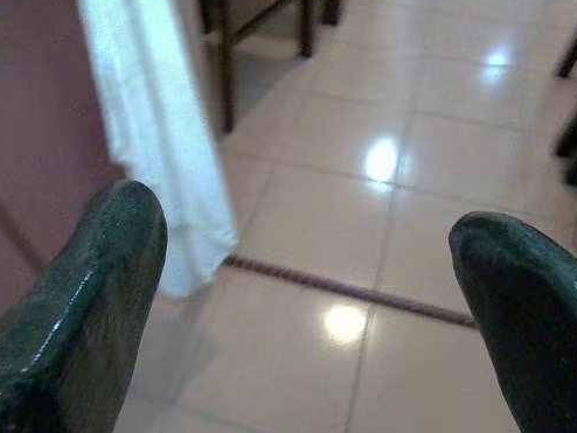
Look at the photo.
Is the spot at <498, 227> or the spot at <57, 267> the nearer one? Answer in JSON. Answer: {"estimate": "spot at <57, 267>"}
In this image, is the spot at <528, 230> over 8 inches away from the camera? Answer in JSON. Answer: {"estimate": false}
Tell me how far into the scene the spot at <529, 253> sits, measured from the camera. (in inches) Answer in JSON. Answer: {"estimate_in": 3.2}
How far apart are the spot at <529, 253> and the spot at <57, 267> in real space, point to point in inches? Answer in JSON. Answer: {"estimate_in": 3.0}
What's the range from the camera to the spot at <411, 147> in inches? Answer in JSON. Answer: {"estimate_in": 45.5}
